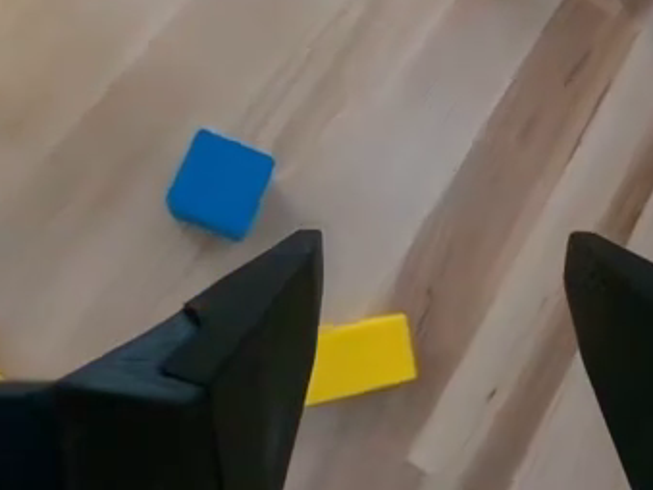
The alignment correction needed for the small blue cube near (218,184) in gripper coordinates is 74 millimeters to the left and 29 millimeters down.
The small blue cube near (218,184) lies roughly 132 millimeters from the fingertips.
